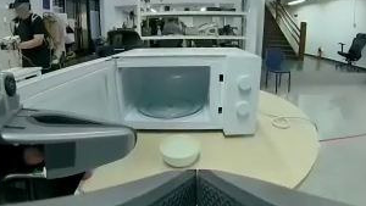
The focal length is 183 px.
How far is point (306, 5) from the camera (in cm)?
521.0
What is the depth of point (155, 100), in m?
0.74
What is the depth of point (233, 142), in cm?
54.2
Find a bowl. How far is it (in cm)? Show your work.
Pixel: (181, 150)
Edge pixels: (160, 151), (199, 151)
Span in the image = 199 - 160 = 39 px
Actual span ≈ 9.6 cm
Depth = focal length * actual span / span in the image = 183 * 9.6 / 39 = 45.0 cm
